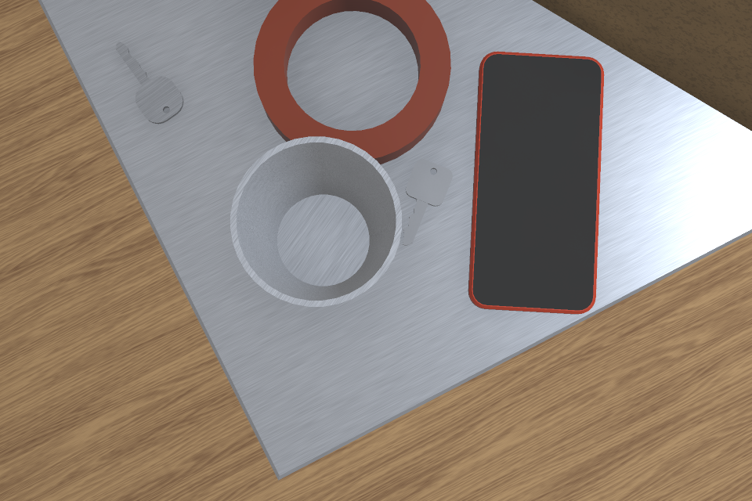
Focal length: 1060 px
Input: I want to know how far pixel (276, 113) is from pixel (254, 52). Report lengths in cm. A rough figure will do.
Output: Estimated: 4 centimetres.
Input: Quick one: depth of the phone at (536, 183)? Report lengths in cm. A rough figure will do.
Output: The camera is 60 centimetres from the phone at (536, 183).
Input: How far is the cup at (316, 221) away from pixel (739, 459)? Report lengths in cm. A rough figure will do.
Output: The distance is about 91 centimetres.
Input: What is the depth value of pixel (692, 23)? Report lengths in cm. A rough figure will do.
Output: Close to 53 centimetres.
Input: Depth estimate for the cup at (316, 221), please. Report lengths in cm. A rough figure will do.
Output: It's about 60 centimetres away.
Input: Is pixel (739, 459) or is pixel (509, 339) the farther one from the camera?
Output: Pixel (739, 459) sits farther back.
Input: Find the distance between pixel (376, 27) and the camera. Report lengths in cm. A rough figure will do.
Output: Around 62 centimetres.
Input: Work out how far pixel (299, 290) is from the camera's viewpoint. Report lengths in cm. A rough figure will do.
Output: Depth: 55 centimetres.
